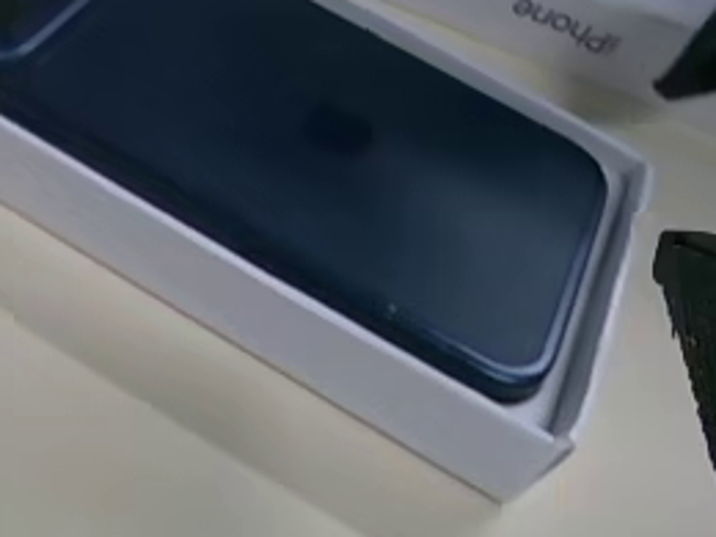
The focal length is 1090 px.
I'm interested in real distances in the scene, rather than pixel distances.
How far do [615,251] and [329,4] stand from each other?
8.3 centimetres

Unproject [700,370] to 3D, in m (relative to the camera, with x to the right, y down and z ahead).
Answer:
(0.030, 0.009, 0.101)

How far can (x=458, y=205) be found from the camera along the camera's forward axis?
0.22 metres

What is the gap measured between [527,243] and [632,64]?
106mm

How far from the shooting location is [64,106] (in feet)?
0.64

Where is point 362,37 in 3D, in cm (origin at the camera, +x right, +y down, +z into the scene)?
(0.1, -5.2, 24.4)

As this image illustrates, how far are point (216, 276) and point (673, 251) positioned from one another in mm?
102

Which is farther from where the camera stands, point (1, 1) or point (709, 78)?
point (709, 78)

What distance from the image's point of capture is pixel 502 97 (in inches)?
9.78

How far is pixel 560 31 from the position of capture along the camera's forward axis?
0.30 m

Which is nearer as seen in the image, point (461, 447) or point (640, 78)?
point (461, 447)

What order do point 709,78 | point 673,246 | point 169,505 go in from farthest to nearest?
point 709,78, point 169,505, point 673,246

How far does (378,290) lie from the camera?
19.4 centimetres

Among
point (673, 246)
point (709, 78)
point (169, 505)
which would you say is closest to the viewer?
point (673, 246)

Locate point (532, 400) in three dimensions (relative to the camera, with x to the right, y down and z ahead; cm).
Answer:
(3.0, 2.3, 20.3)

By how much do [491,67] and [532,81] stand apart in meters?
0.01

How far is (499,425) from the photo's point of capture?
18.9 cm

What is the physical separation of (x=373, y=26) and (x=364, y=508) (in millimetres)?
109

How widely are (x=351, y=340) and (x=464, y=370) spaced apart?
0.02m

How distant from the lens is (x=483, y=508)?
0.687 ft

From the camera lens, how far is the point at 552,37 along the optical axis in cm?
30.1

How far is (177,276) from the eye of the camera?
197mm

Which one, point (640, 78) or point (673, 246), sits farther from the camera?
point (640, 78)
